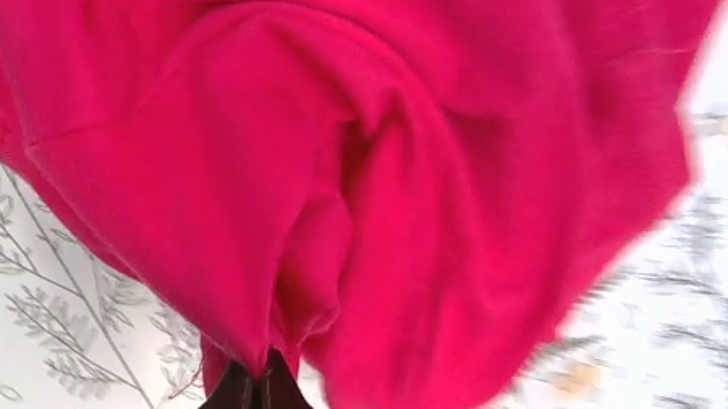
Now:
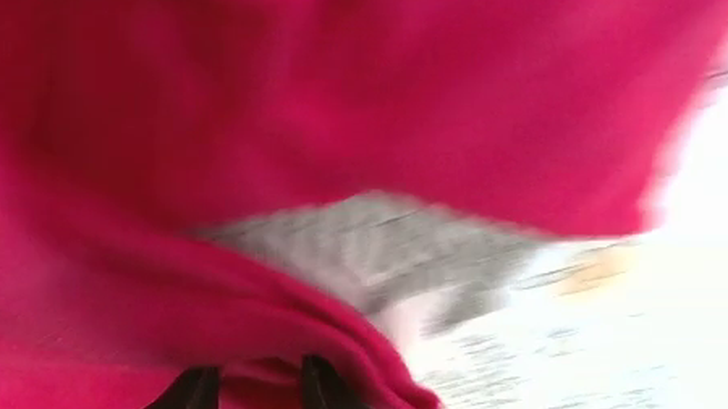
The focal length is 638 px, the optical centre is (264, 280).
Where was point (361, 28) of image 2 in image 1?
[520, 212]
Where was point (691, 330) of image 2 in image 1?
out of view
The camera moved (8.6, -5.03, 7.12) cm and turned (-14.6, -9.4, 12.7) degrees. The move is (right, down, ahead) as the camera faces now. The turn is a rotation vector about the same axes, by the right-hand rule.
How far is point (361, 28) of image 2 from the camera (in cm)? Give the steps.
Match in image 1: (520, 212)
Lens distortion: small
With the camera's turn undone = (520, 212) rotated by (14.6, 9.4, -12.7) degrees = (632, -53)
Shift in x = 632 - 361 = 271 px
Pixels from centre = 632 - 264 = 368 px
Depth = (focal length * move right - pixels from centre * move ahead) / shift = (638 * 8.6 - 368 * 7.12) / 271 = (5486.8 - 2620.16) / 271 = 2866.64 / 271 = 10.6 cm
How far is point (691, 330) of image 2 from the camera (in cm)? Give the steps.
Match in image 1: out of view, so can't triangulate
Estimated depth ~ 15.0 cm
